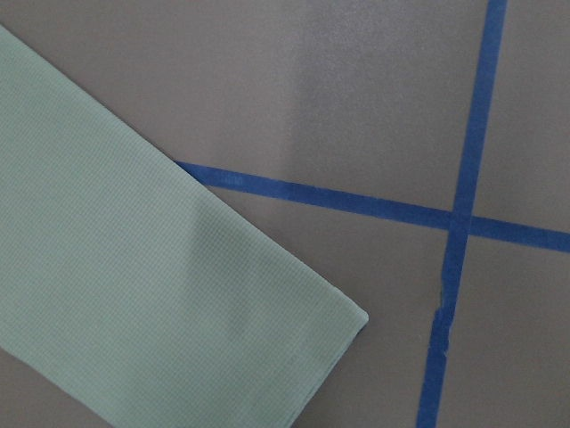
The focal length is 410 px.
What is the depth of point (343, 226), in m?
0.217
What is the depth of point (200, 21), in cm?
23.1
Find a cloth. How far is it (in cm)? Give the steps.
Location: (147, 299)
Edges: (34, 367), (185, 174)
Span in pixels = √((185 − 34)² + (367 − 174)²) = 245 px
Actual span ≈ 13.2 cm
Depth = focal length × actual span ÷ span in pixels = 410 × 13.2 ÷ 245 = 22.1 cm
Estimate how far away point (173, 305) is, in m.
0.220
